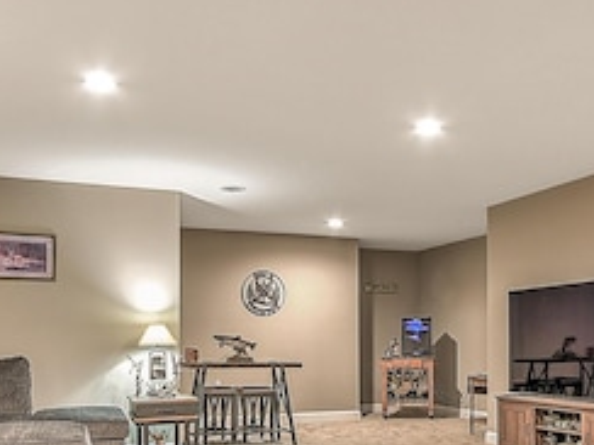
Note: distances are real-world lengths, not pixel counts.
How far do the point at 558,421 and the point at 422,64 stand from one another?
11.0ft

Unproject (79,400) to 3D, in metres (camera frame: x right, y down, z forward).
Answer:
(-1.92, 1.59, 6.63)

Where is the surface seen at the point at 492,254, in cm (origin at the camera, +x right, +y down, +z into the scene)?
(199, 33, 750)

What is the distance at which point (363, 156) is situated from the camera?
5.84 meters

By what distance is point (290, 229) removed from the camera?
9.54 meters

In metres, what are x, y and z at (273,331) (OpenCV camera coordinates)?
(-0.29, 1.45, 9.73)

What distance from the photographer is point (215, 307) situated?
955cm

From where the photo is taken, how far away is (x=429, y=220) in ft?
28.4

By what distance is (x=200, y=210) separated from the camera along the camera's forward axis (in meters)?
8.20

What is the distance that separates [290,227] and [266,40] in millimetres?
5742

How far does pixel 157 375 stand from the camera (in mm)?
6867

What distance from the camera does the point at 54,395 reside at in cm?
657

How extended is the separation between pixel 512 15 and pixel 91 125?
288 centimetres

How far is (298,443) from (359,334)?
3398mm

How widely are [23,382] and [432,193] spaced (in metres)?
3.97

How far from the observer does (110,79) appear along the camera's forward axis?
14.0 ft

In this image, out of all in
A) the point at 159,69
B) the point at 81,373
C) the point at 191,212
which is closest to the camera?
the point at 159,69

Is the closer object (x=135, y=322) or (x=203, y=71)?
(x=203, y=71)

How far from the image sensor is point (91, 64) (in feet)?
13.3

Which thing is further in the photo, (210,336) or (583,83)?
(210,336)

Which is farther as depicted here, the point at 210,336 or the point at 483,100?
the point at 210,336

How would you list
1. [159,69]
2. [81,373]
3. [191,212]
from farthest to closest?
1. [191,212]
2. [81,373]
3. [159,69]

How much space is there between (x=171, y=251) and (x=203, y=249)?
8.27ft
